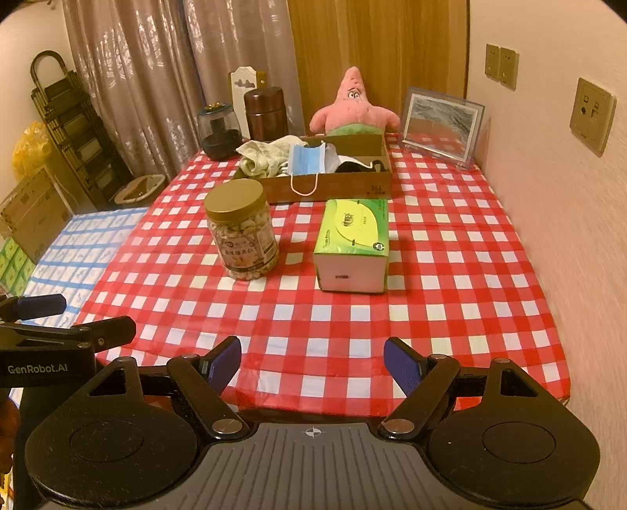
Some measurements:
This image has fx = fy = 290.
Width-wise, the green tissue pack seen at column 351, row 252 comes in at nine centimetres.
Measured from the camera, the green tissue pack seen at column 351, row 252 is thirty-six centimetres away.
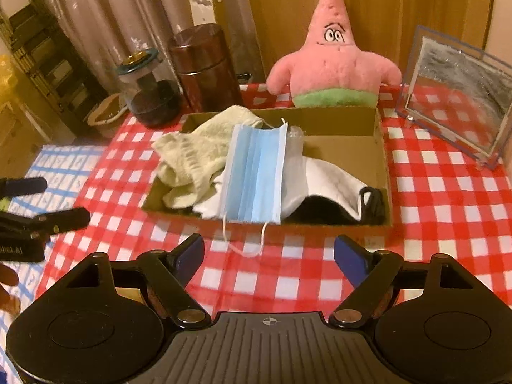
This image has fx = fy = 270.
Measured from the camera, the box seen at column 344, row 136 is forty-five centimetres away.
